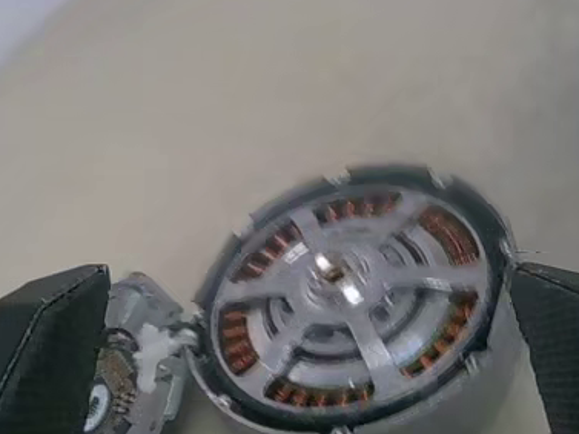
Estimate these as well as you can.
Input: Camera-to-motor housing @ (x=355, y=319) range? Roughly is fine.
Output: 155 mm
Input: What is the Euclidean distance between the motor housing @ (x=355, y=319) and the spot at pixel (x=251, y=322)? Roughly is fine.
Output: 31 mm
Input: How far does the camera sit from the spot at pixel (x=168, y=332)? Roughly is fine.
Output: 186 mm
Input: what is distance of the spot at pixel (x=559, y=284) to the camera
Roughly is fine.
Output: 91 mm
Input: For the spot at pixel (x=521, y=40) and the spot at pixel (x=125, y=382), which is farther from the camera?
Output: The spot at pixel (x=521, y=40)
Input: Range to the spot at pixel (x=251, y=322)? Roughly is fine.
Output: 170 mm
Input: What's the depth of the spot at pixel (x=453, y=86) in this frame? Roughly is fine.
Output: 257 mm
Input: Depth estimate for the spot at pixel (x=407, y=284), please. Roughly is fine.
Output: 158 mm
